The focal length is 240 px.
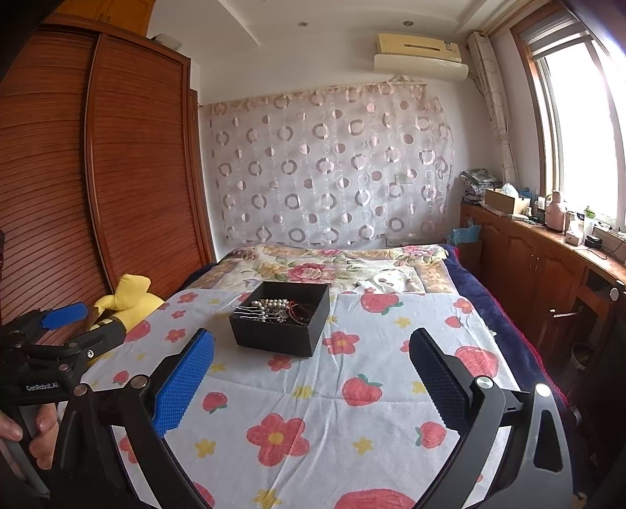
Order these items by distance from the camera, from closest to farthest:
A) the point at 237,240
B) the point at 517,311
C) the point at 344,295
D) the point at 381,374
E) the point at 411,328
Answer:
the point at 381,374
the point at 411,328
the point at 344,295
the point at 517,311
the point at 237,240

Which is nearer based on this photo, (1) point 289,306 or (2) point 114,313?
(1) point 289,306

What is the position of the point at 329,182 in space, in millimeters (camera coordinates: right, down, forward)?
(156, -733, 2075)

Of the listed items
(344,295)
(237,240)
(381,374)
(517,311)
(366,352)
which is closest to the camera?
(381,374)

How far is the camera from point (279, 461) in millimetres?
182

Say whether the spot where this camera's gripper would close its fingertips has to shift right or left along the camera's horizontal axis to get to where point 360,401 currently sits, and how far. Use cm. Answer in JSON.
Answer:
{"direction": "right", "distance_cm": 5.7}

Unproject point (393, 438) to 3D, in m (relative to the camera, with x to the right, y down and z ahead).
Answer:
(0.085, 0.183, 0.193)

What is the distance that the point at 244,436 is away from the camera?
0.687 ft

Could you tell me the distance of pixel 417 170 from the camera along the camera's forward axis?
1.89 metres

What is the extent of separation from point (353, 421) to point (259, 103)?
7.924 feet

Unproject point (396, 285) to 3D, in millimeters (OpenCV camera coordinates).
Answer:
(386, 97, 1057)

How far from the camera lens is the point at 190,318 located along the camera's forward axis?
0.45m

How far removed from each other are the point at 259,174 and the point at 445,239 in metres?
1.82

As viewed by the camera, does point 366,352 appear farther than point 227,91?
No

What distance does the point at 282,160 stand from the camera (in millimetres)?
2053

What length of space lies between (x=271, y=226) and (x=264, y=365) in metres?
2.07

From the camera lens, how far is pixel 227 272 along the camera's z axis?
1.25 metres

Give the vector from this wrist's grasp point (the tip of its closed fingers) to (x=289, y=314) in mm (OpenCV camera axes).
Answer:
(-37, 46, 259)

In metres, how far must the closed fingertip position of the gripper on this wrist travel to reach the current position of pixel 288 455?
0.17

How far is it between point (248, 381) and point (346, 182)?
201.1cm

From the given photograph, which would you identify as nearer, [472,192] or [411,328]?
[411,328]

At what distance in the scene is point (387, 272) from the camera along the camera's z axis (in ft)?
3.92

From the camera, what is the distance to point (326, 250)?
1576mm

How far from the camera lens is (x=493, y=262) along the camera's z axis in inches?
55.70

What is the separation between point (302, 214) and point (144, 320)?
1893mm

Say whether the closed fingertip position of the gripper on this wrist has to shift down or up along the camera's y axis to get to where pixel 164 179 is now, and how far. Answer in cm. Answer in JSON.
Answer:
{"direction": "up", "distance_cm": 47.7}

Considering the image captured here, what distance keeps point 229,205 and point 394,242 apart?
5.432ft
